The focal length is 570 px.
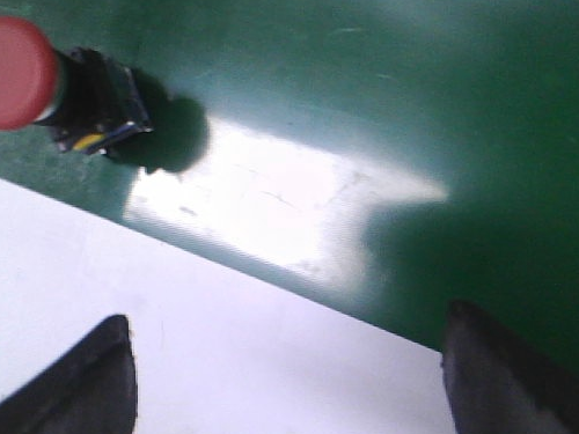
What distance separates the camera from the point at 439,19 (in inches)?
8.91

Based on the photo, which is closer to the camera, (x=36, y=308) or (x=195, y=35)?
(x=195, y=35)

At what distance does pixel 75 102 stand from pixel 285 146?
0.085 metres

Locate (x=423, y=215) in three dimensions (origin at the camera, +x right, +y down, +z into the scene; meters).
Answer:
(0.054, -0.001, 0.229)

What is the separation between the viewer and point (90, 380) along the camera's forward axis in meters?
0.091

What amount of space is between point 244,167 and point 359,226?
0.055 m

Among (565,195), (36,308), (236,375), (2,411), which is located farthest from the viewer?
(36,308)

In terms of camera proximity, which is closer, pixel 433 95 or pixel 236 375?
pixel 433 95

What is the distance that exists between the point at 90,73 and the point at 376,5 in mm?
116

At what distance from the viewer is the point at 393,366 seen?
0.302 meters

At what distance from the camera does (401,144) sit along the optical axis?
0.757 feet

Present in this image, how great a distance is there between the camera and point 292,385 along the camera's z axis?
1.026ft

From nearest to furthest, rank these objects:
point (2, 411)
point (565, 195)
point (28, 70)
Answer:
point (2, 411), point (28, 70), point (565, 195)

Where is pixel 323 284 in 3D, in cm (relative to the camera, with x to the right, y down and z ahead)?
(1.4, 2.8, 23.8)

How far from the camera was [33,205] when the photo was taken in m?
0.344

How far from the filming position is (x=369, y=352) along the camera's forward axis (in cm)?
30.4

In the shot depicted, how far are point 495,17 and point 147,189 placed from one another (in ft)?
0.528

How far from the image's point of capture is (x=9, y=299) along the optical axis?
349 mm

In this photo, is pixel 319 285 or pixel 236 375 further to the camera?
pixel 236 375

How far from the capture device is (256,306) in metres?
0.317

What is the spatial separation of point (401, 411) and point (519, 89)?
0.172m

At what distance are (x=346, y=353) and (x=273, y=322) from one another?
0.042 metres

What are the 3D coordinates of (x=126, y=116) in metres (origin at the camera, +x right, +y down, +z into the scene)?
(-0.060, -0.037, 0.210)
